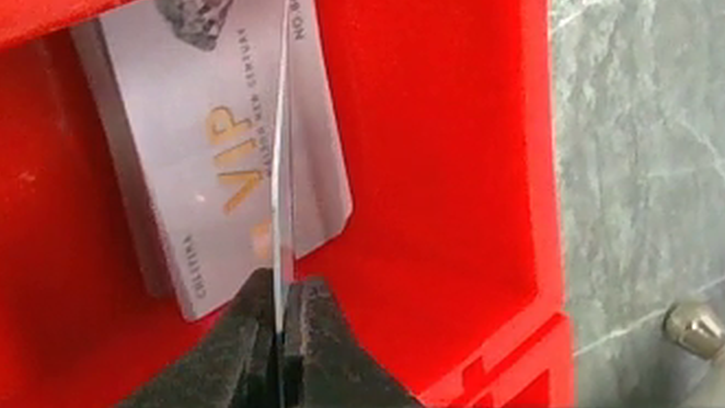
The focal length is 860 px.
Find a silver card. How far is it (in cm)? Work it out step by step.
Location: (200, 132)
Endpoints: (117, 169), (331, 105)
Size in the image = √((331 - 117)² + (169 - 105)²) = 223 px
True size ≈ 5.6 cm
Distance from the camera = focal length · true size / size in the image = 860 · 5.6 / 223 = 21.6 cm
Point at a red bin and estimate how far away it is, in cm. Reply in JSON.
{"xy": [447, 58], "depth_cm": 18.7}
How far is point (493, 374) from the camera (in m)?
0.195
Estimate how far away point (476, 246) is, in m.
0.206
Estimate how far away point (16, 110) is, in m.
0.185
